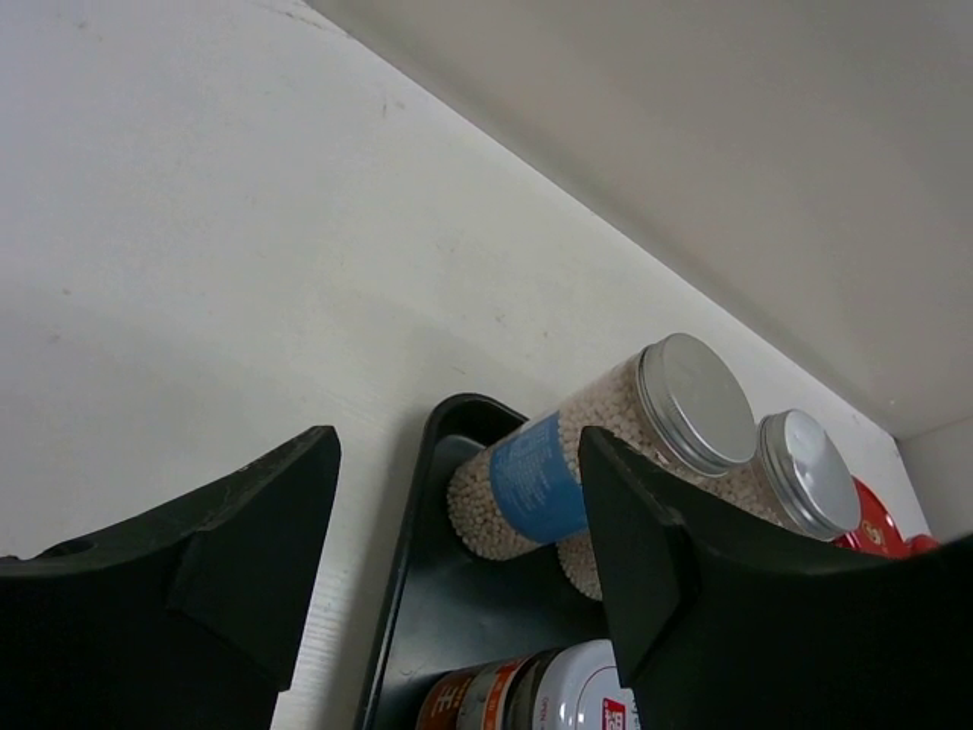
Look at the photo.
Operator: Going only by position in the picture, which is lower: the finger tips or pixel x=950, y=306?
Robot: The finger tips.
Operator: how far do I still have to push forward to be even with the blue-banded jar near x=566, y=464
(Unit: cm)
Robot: Around 4.8 cm.
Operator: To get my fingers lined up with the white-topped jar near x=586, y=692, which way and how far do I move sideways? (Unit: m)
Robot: Right by 0.042 m.
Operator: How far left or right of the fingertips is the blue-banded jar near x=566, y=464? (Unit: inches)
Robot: Right by 1.7 in.
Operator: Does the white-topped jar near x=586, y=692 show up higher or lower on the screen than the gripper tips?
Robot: Lower.
